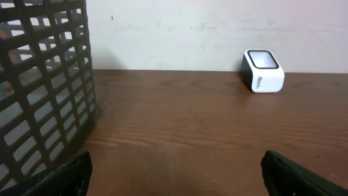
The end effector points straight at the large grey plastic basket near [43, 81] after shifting 14.6cm to the left and 0.3cm up.
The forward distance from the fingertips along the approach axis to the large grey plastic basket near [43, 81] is 11.2cm.
